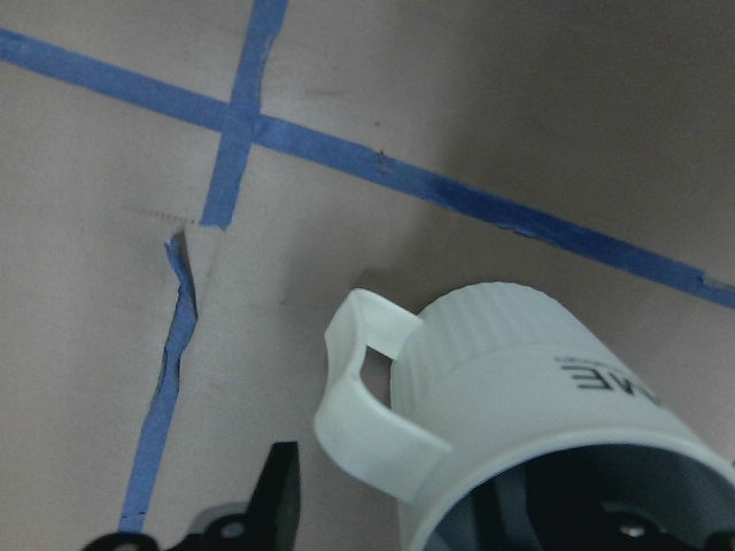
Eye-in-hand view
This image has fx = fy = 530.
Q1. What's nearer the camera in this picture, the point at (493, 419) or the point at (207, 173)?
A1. The point at (493, 419)

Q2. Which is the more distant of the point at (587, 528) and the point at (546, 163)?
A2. The point at (546, 163)

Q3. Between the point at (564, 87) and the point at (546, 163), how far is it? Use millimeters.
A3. 25 millimeters

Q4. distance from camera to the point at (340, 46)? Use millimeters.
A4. 167 millimeters

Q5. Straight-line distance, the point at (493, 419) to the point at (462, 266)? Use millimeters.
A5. 83 millimeters

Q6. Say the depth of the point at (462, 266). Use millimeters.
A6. 194 millimeters

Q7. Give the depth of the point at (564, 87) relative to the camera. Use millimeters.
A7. 173 millimeters

